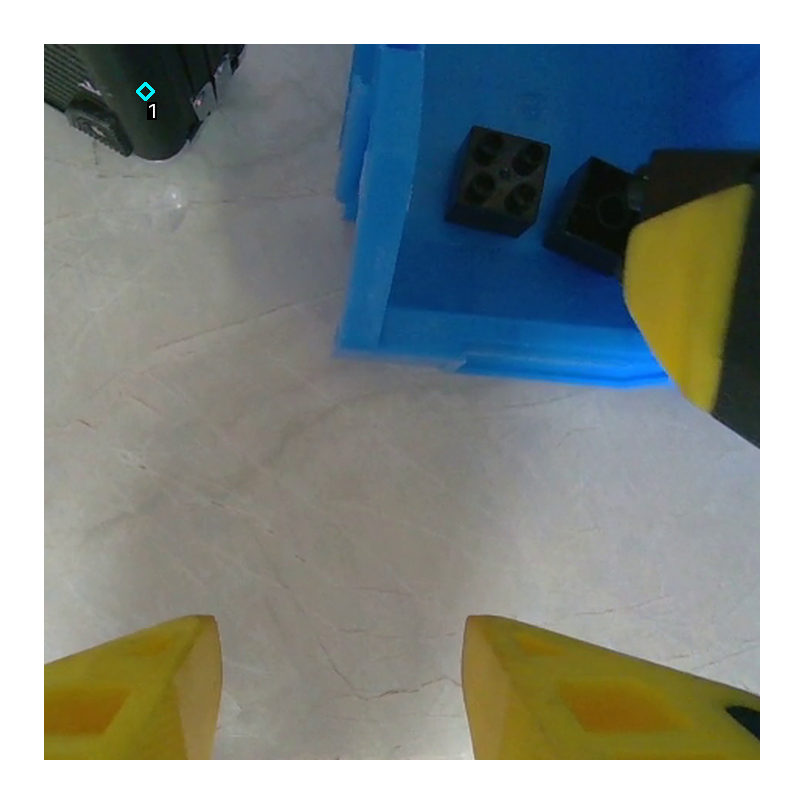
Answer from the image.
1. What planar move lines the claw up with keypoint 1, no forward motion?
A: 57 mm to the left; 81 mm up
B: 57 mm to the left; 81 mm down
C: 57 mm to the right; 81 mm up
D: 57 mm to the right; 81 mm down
A
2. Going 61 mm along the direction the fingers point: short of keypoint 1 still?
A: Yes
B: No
A
